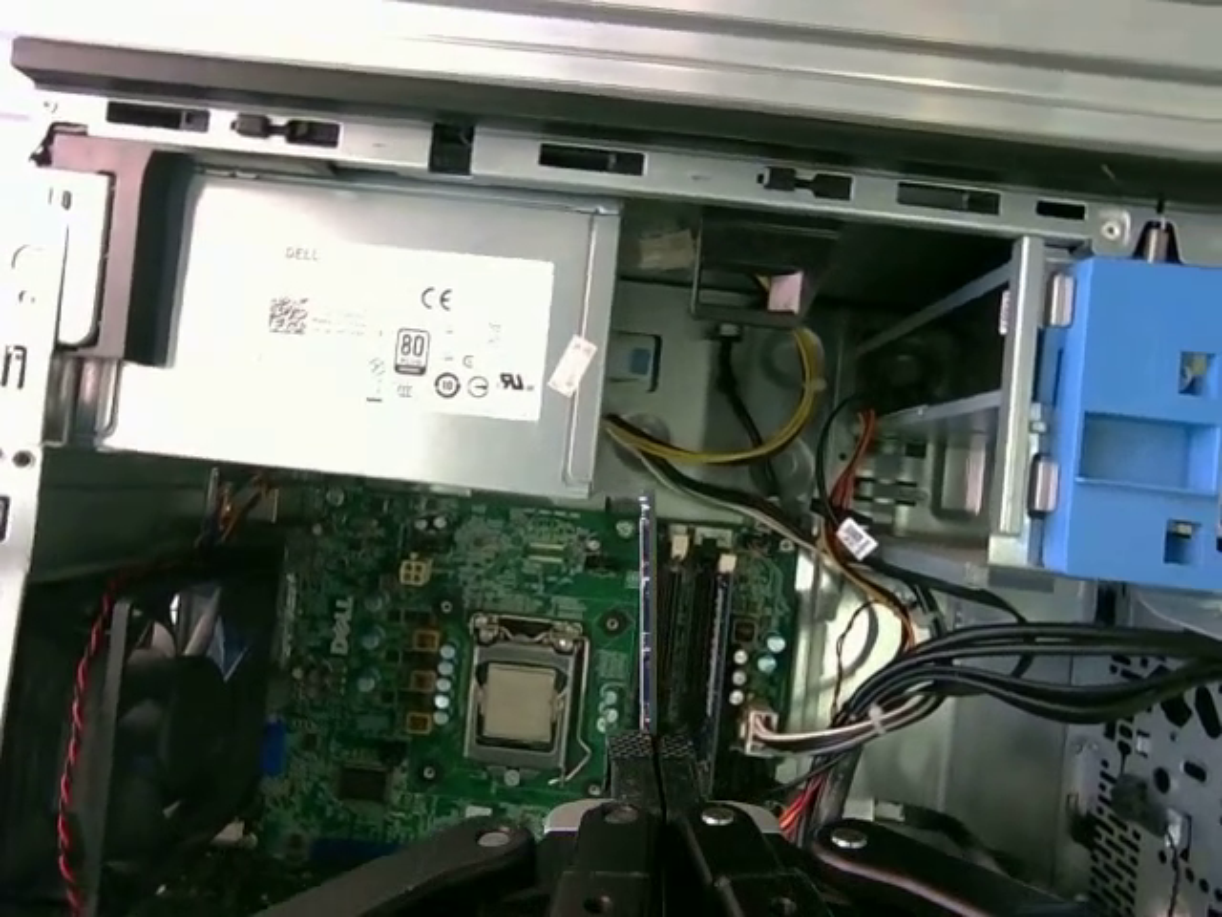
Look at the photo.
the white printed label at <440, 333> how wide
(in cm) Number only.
4.3
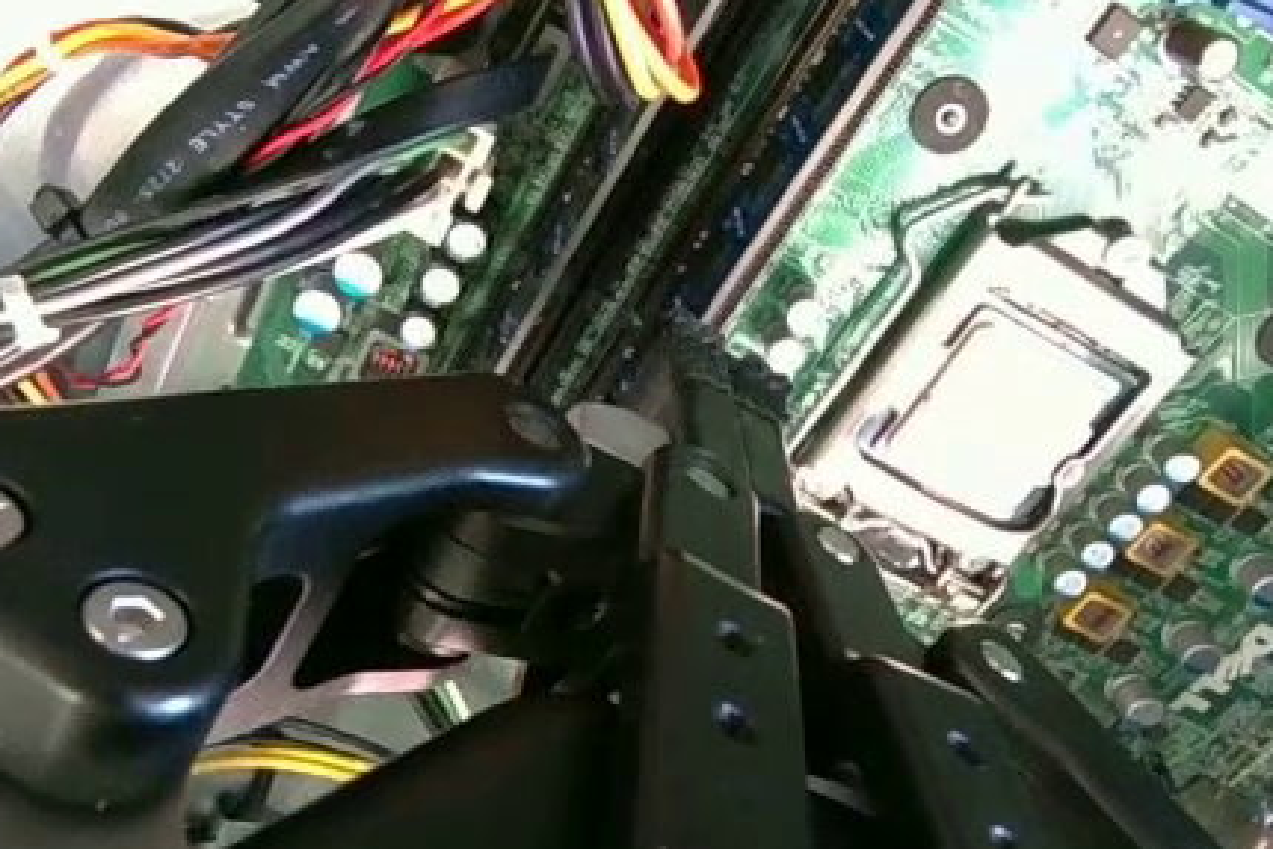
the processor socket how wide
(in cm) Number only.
5.5
